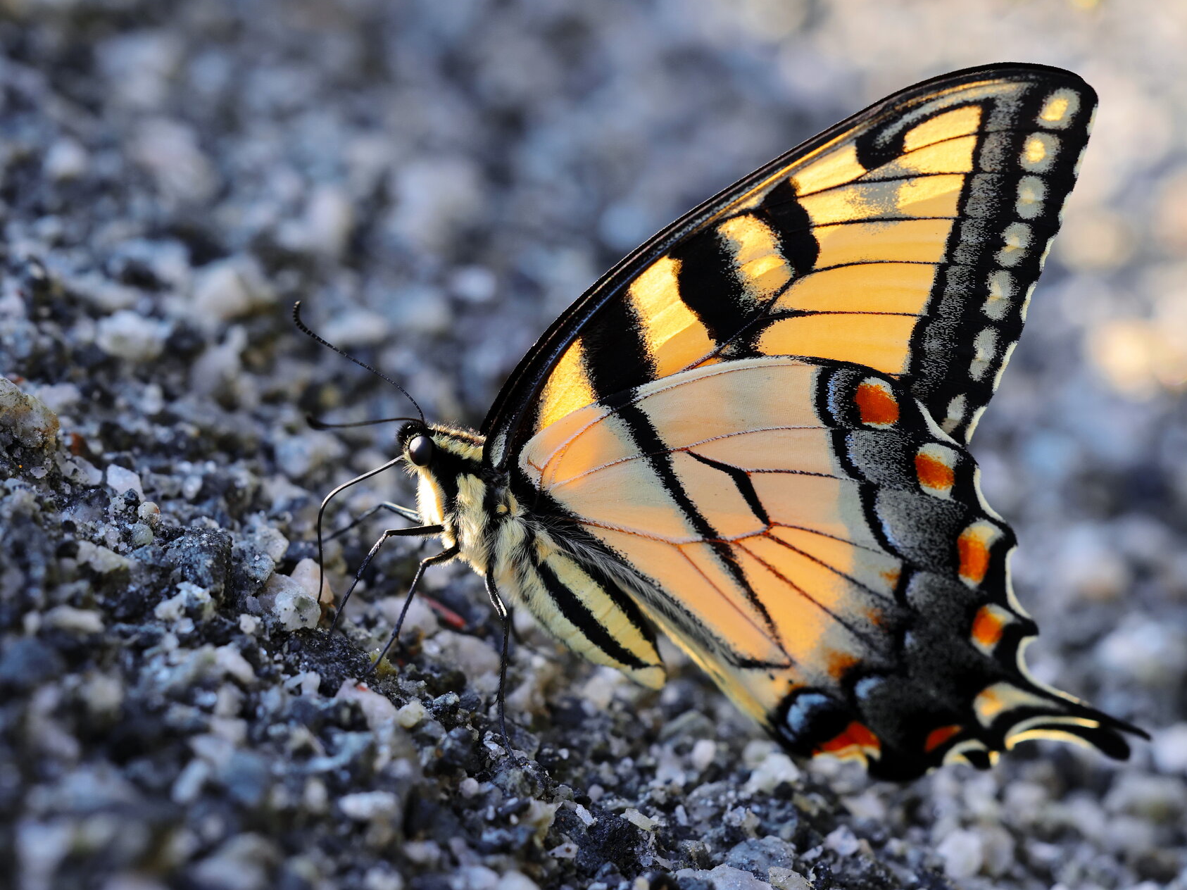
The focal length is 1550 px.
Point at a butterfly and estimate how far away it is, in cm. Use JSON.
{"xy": [793, 439], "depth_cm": 11.9}
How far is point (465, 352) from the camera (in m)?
0.157
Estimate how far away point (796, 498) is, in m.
0.121
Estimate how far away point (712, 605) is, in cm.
12.3
